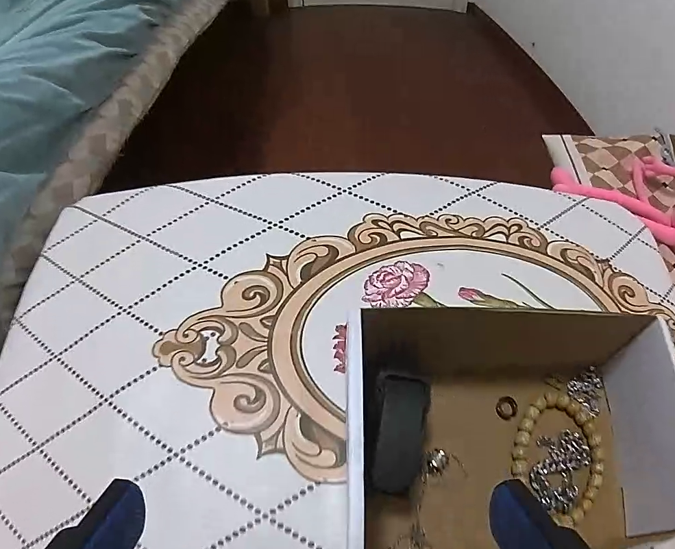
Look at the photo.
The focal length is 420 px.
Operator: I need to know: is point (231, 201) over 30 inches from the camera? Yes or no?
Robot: No.
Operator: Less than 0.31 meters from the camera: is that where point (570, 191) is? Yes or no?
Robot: No.
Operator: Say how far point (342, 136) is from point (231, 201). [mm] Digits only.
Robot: 888
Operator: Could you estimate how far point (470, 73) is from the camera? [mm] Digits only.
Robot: 1449
